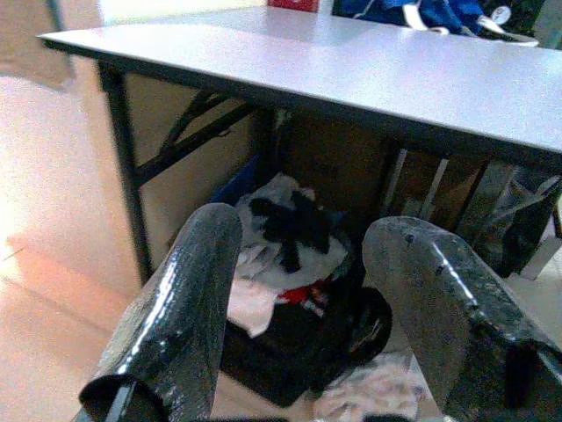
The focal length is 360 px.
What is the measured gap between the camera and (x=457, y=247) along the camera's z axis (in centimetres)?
7.3

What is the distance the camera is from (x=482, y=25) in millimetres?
946

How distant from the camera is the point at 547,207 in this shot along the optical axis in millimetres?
1069

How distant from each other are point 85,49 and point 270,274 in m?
0.553

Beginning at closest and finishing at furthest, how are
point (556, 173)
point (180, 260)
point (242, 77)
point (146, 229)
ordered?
point (180, 260), point (556, 173), point (242, 77), point (146, 229)

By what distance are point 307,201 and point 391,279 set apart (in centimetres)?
87.7

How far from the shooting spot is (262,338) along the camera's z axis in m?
0.709

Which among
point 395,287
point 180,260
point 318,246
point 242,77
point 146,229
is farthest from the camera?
point 318,246

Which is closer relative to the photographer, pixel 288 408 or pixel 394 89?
pixel 394 89

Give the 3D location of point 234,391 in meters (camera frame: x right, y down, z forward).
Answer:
(-0.103, 0.414, 0.797)

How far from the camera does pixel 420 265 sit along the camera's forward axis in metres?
0.075

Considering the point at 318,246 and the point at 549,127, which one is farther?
the point at 318,246

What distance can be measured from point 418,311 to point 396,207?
47.35 inches

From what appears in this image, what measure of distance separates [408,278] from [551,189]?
119.5 centimetres

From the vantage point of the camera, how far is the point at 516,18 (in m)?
1.022

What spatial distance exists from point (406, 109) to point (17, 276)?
113.3cm

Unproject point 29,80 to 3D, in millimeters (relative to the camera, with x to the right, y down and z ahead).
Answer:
(-481, -242, 680)

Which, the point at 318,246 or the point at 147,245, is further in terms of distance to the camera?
the point at 318,246

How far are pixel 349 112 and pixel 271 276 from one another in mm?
548

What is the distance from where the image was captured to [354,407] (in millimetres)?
755

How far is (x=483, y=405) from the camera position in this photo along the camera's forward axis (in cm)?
6.2

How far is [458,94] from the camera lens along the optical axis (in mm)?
397

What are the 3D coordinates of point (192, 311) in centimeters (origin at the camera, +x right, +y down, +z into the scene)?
(-1.5, 1.8, 6.1)
